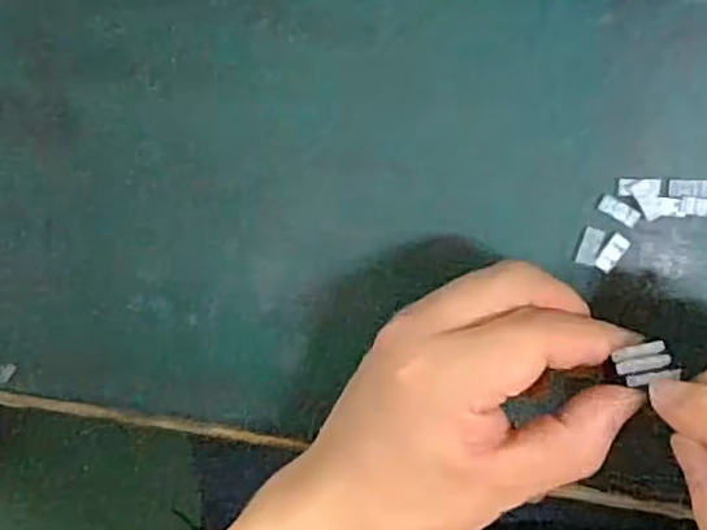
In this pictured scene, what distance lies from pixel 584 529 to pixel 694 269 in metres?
0.190

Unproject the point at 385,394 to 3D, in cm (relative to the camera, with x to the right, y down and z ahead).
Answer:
(1.1, 4.3, 24.8)

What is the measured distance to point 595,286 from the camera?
0.306 metres

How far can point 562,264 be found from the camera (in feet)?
1.004

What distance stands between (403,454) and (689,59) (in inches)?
7.45

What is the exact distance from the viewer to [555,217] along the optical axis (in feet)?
1.002

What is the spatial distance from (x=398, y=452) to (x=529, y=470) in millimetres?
45

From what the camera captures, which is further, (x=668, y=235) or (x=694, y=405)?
(x=668, y=235)

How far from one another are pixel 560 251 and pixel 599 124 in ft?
0.174

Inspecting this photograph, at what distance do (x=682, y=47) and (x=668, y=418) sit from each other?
0.147 metres

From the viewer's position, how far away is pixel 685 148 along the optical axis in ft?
0.968

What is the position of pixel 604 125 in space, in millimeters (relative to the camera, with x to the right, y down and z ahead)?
(100, -56, 296)

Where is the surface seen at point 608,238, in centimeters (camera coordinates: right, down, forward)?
(10.4, -1.1, 30.2)

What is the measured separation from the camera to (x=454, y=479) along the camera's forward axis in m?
0.250

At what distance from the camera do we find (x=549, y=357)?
0.249 m

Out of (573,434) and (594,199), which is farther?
(594,199)

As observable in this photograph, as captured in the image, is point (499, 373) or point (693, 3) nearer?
point (499, 373)

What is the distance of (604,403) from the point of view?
0.251m

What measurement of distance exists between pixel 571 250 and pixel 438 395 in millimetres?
106

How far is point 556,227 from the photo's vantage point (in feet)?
1.002

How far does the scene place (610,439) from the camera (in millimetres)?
251
